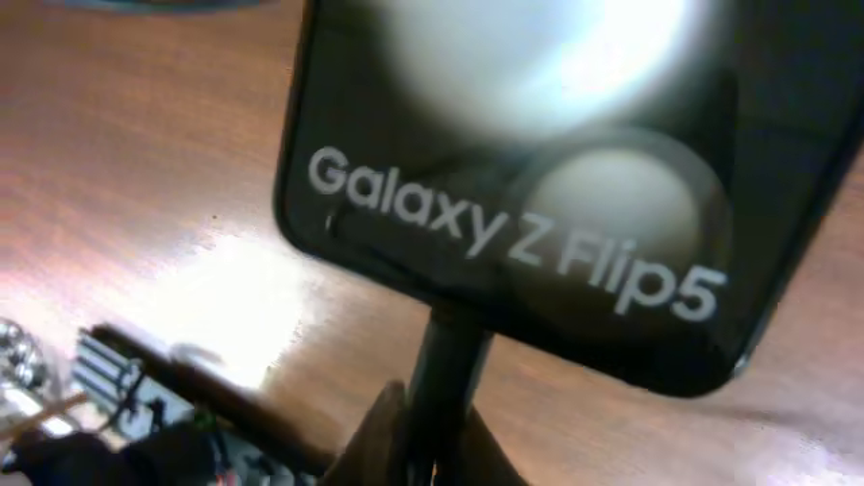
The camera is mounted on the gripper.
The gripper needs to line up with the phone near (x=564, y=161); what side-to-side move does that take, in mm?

Looks like 18 millimetres to the right.

